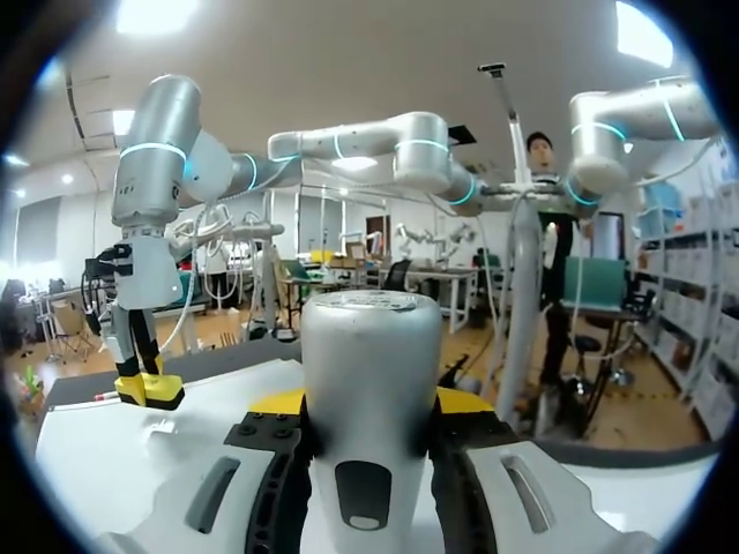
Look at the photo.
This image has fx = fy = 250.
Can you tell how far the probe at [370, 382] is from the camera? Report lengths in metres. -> 0.068
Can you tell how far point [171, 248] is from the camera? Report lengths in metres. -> 1.026
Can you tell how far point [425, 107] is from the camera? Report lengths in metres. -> 2.149
